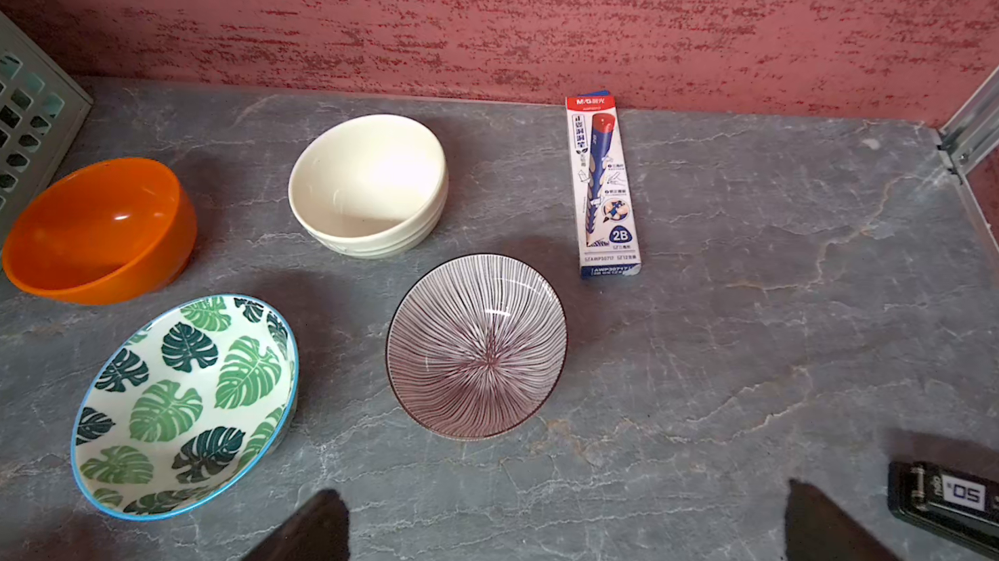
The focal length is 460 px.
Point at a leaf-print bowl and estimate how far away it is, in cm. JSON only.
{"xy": [189, 402], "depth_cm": 30.8}
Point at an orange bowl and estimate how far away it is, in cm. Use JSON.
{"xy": [103, 236], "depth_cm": 36.6}
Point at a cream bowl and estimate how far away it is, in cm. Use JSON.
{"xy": [370, 174], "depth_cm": 38.5}
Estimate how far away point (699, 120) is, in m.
0.456
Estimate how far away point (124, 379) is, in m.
0.283
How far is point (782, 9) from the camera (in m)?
0.397
